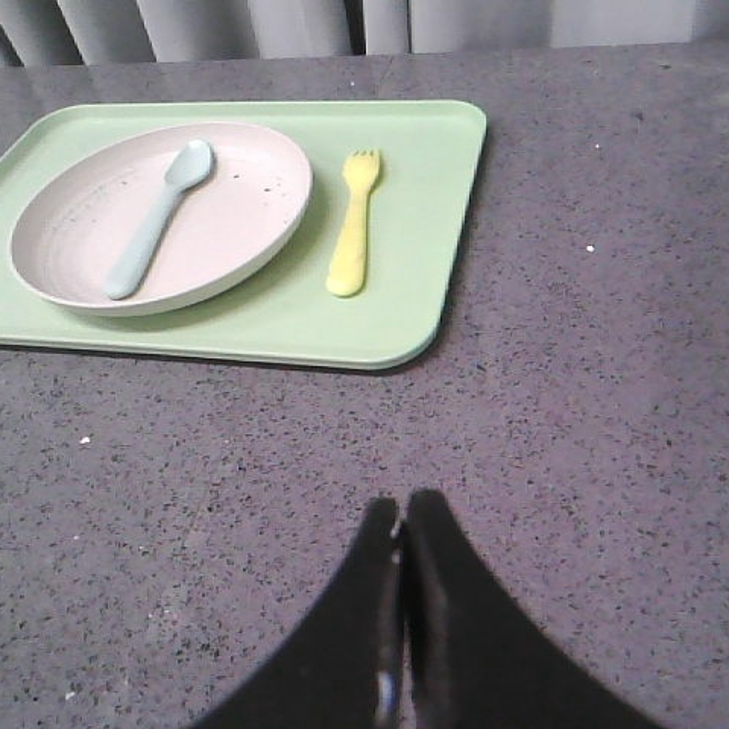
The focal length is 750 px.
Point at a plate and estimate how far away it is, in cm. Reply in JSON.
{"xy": [240, 216], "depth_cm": 50.6}
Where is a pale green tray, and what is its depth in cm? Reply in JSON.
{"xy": [277, 318], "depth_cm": 43.6}
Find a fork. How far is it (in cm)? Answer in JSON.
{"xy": [362, 167], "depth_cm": 52.1}
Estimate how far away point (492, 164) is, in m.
0.522
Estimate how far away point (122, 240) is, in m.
0.501
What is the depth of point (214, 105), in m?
0.608
